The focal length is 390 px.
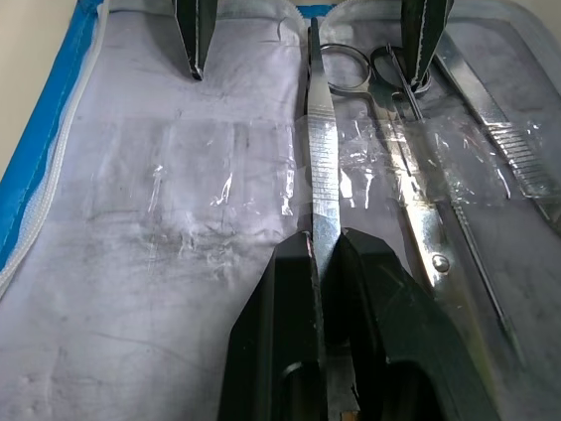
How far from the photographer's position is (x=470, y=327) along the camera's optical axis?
8.9 centimetres

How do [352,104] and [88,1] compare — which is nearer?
[352,104]

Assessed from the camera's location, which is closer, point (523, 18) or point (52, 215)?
point (52, 215)

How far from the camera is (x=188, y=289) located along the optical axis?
9.4 cm

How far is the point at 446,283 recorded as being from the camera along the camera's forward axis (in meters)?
0.09

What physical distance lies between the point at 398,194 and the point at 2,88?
13.0 cm

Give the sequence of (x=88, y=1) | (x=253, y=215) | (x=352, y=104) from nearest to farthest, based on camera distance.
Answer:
1. (x=253, y=215)
2. (x=352, y=104)
3. (x=88, y=1)

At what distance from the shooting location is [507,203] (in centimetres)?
10.5

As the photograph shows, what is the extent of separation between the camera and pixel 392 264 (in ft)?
0.25

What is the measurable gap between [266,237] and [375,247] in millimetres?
28

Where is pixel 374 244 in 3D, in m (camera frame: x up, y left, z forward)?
(-0.007, -0.020, 0.084)

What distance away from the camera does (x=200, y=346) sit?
88 mm

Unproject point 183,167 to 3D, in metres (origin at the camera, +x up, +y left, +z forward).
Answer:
(0.012, 0.027, 0.109)

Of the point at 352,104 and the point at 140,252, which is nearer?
the point at 140,252

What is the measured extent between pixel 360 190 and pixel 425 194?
0.058ft

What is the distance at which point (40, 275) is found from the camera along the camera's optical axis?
95mm

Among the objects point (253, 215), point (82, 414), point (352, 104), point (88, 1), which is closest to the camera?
point (82, 414)

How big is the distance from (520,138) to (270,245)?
0.08 metres

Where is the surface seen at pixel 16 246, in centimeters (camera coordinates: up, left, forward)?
(-0.9, 6.5, 9.8)

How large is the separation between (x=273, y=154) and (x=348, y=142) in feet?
0.08

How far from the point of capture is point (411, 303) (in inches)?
2.57

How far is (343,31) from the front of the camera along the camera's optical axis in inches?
5.69

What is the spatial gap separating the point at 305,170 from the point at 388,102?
4.2cm
